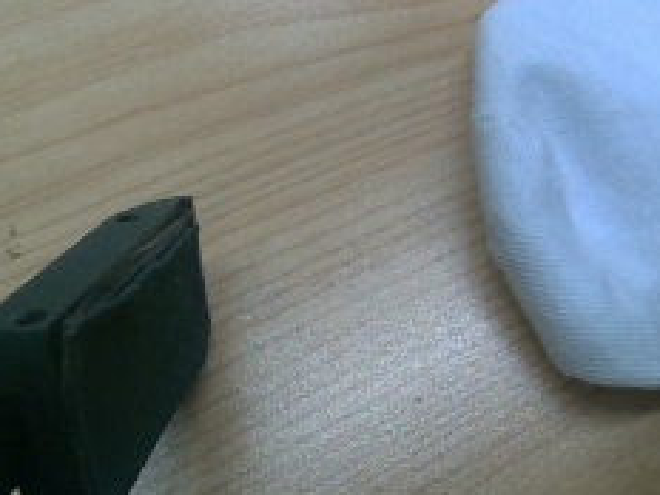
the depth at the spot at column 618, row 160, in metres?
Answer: 0.091 metres
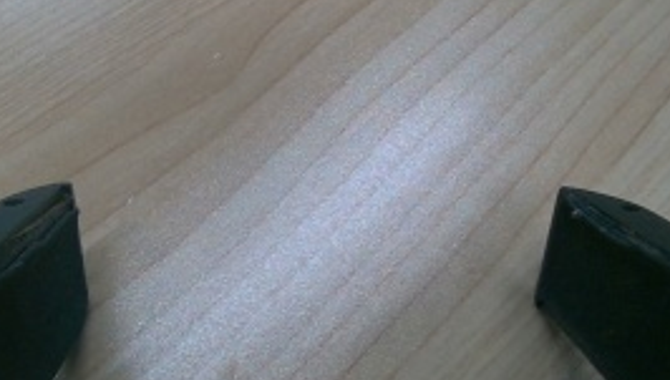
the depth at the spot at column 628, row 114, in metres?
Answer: 0.133 metres
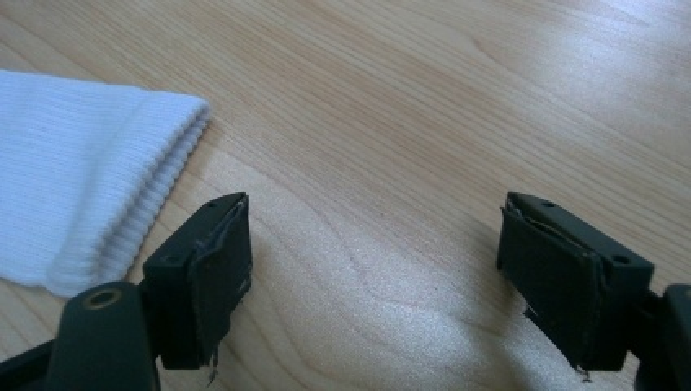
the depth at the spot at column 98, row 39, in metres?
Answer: 0.148 metres
